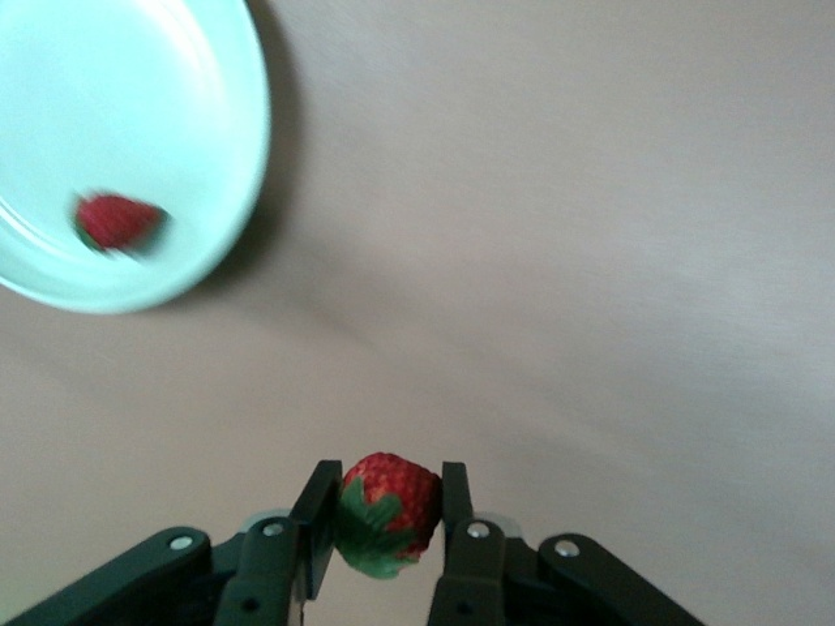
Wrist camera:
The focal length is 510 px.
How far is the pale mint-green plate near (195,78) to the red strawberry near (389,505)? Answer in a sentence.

The direct distance between the pale mint-green plate near (195,78) and the red strawberry near (389,505) works out to 217 millimetres.

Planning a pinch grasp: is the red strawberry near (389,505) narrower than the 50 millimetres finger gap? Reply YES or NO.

YES

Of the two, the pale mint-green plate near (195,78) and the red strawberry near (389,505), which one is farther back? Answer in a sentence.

Ranking the pale mint-green plate near (195,78) and the red strawberry near (389,505) by depth, the farther comes out as the pale mint-green plate.

